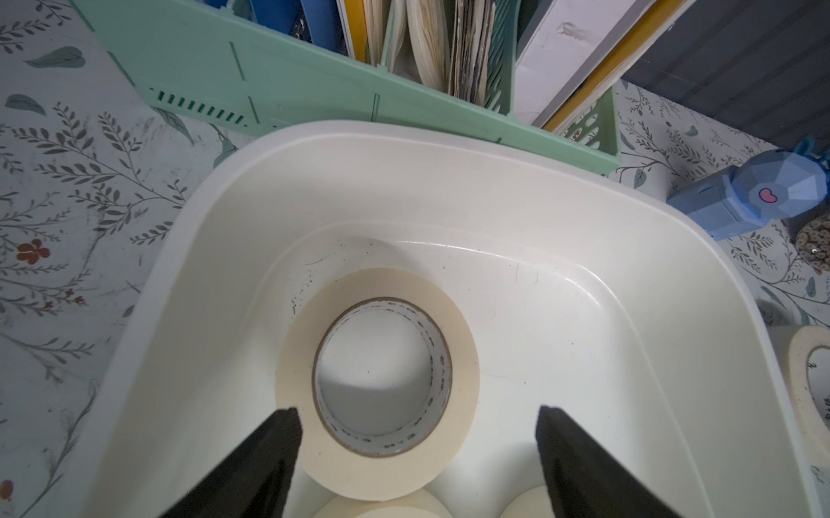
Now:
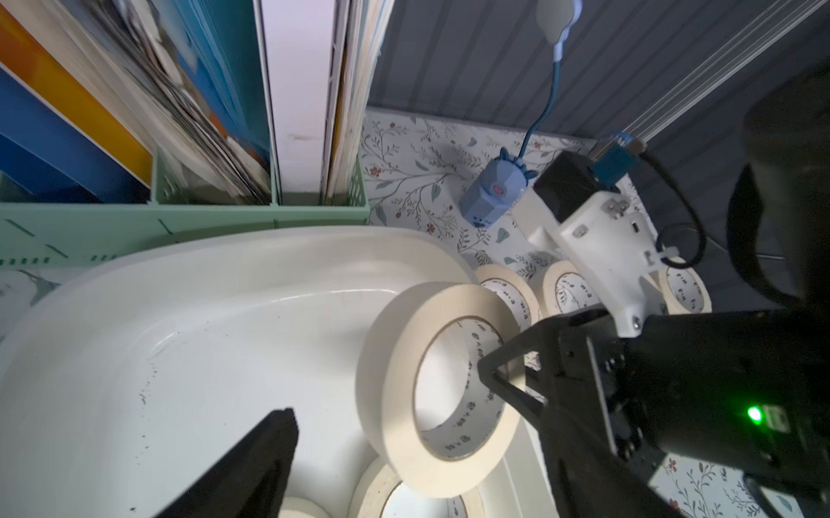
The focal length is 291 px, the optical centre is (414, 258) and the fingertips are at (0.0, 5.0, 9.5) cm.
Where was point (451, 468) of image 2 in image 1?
out of view
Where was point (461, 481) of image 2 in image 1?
out of view
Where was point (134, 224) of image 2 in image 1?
[346, 93]
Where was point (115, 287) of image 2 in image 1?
[325, 154]
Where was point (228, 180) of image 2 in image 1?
[455, 68]
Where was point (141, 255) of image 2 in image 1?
[364, 125]
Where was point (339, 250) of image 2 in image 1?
[565, 202]
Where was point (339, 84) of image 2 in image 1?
out of view
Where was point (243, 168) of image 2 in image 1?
[481, 58]
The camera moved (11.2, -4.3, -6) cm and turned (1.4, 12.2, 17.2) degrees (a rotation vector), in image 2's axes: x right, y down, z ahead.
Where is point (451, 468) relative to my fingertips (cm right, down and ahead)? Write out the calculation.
In image 1: out of view, so can't triangulate
Depth ~ 16.9 cm
Right of the camera ~ 2.2 cm
Down from the camera ~ 11.4 cm
Offset = (right, down, depth) - fingertips = (2.2, 11.4, 16.9) - (0.0, 5.0, 9.5) = (2.2, 6.4, 7.4) cm
Would closing now pinch that exact spot? no
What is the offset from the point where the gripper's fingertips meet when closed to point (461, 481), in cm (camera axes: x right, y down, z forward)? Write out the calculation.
In image 1: out of view, so can't triangulate
Depth ~ 17.3 cm
Right of the camera ~ 2.8 cm
Down from the camera ~ 12.5 cm
Offset = (right, down, depth) - fingertips = (2.8, 12.5, 17.3) - (0.0, 5.0, 9.5) = (2.8, 7.5, 7.8) cm
Would closing now pinch that exact spot? no
